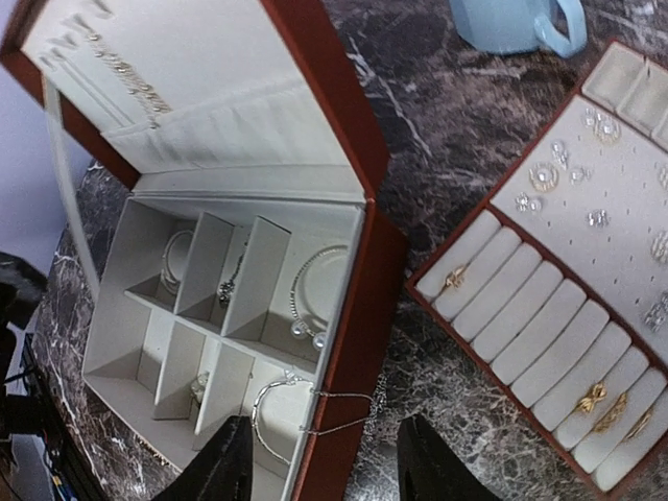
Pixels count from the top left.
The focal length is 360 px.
Question: How far am I from the slotted tray near 500,318, measured at the fingertips?
Answer: 10.3cm.

